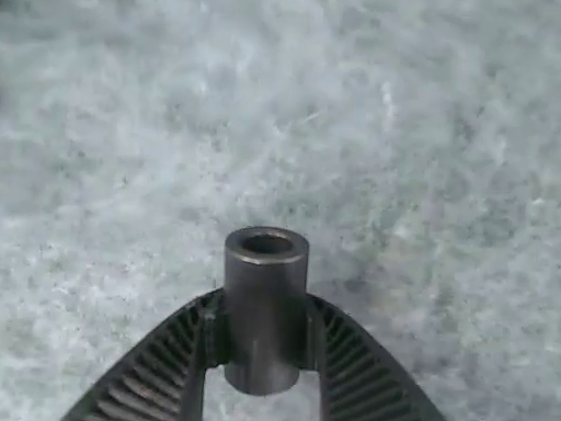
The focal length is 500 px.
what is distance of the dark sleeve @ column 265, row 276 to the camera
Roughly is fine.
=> Close to 10 cm.
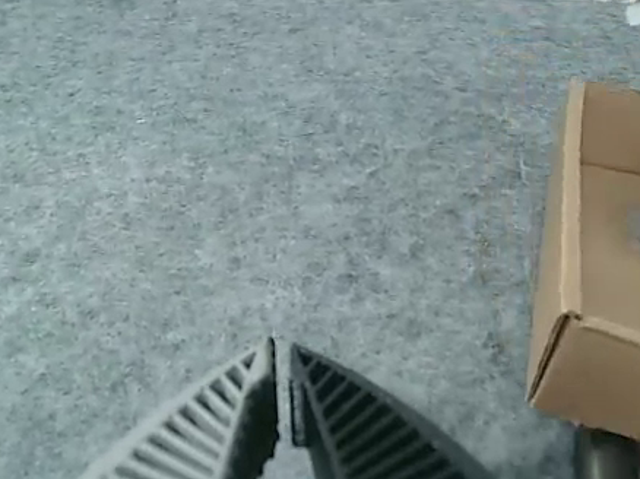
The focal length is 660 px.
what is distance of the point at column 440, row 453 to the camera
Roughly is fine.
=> Close to 9 cm.
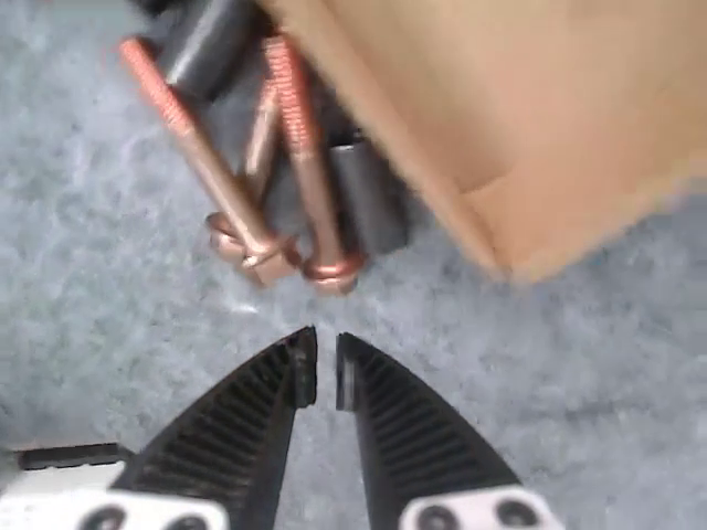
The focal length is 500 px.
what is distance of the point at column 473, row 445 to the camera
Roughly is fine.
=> Close to 9 cm.
